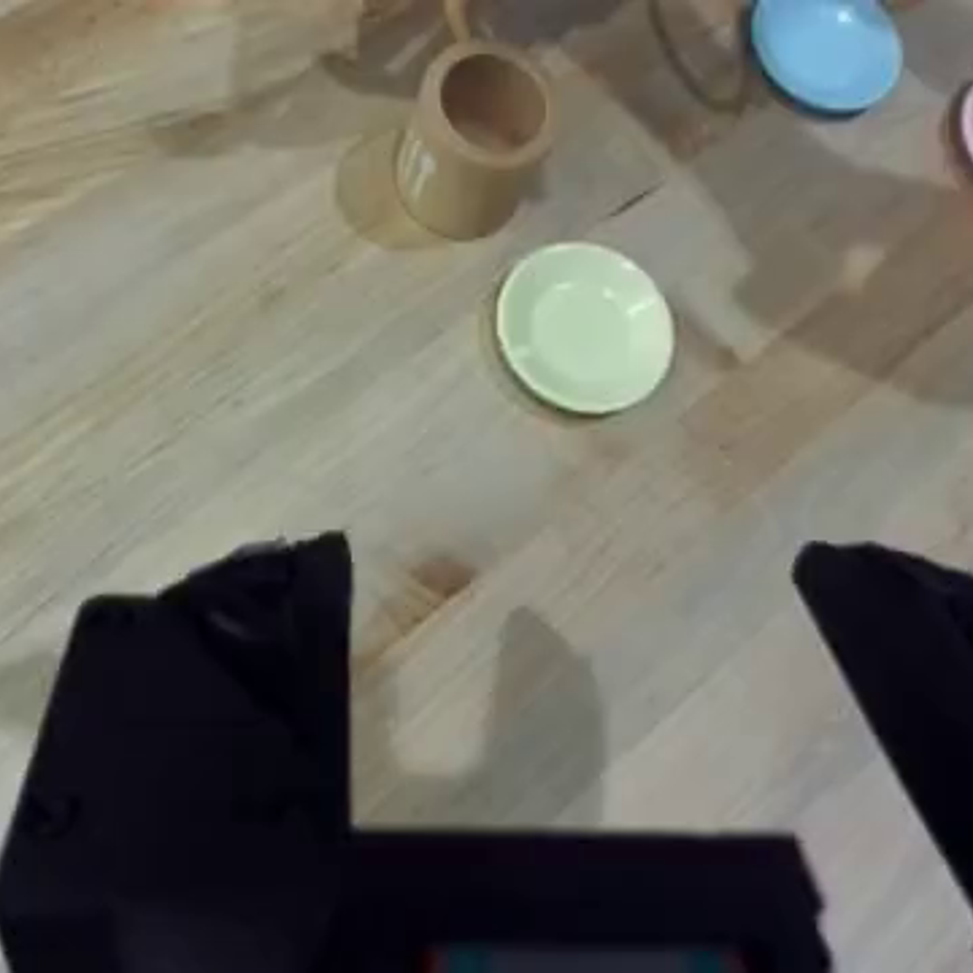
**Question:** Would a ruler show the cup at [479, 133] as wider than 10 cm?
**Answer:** no

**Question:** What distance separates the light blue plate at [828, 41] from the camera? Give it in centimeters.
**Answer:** 49.1 cm

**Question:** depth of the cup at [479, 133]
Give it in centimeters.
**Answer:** 42.2 cm

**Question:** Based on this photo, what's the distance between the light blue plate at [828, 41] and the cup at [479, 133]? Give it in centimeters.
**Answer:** 20.9 cm

